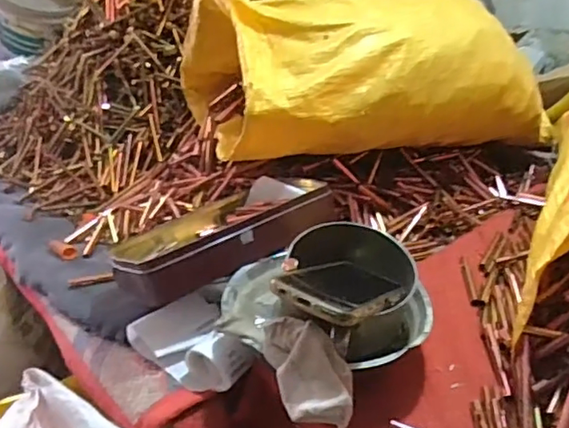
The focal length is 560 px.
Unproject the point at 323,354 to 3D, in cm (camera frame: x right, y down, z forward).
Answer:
(3.2, 11.6, 46.5)

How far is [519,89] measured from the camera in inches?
32.94

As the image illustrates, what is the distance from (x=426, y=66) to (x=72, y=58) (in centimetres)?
70.5

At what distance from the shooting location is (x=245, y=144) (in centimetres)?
72.6

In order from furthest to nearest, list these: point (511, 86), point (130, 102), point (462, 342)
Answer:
point (130, 102) > point (511, 86) > point (462, 342)

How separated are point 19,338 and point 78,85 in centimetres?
46.3

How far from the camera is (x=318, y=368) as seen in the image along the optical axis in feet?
1.505

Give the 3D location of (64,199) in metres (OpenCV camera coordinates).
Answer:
(-0.370, -0.024, 0.967)

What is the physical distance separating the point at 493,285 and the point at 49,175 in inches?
30.73

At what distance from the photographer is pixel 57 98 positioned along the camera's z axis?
42.83 inches

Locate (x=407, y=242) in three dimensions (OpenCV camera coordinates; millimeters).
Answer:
(177, 41, 806)

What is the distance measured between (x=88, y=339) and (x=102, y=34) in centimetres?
58.9

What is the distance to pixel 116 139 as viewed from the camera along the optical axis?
1.016 metres

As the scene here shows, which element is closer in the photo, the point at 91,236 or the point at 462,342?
the point at 462,342

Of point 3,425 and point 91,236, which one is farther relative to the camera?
point 91,236

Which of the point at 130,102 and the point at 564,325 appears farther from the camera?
the point at 130,102

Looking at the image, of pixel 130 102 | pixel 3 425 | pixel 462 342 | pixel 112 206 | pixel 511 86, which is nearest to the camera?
pixel 3 425

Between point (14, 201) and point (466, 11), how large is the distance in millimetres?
810

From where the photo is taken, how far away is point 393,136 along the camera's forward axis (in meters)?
0.809

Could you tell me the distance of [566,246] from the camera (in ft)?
1.531

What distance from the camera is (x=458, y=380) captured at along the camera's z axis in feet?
1.782

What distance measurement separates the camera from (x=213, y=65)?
0.939m

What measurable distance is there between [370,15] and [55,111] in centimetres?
63.8
